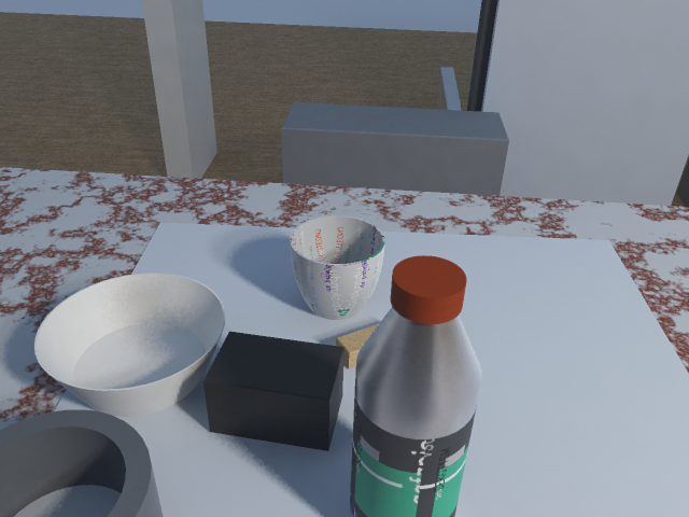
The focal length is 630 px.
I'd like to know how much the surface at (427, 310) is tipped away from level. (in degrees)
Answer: 90
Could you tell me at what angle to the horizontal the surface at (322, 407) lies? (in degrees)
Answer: 90
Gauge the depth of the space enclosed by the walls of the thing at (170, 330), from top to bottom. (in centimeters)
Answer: 3.4
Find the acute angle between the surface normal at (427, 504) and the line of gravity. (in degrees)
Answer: 90
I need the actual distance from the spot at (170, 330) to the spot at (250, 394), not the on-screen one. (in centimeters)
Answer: 12.3
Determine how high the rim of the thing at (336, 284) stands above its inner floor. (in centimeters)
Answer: 5.7
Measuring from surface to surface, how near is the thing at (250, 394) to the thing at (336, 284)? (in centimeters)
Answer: 6.5
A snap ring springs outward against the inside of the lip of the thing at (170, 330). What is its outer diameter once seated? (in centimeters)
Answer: 11.7
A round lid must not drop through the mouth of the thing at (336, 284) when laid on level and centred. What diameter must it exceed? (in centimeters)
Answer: 6.8
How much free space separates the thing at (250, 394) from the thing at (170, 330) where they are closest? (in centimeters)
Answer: 0.5
